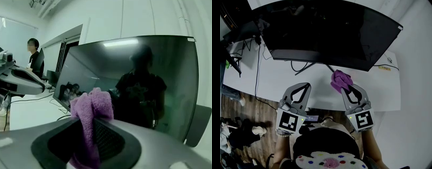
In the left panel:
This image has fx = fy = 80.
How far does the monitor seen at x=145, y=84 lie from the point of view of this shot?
9.1 inches

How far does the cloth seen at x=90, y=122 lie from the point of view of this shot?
3.9 inches

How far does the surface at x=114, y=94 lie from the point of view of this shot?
10.6 inches

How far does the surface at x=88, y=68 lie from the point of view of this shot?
13.9 inches

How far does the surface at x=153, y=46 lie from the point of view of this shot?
9.3 inches

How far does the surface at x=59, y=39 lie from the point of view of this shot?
57.6 inches

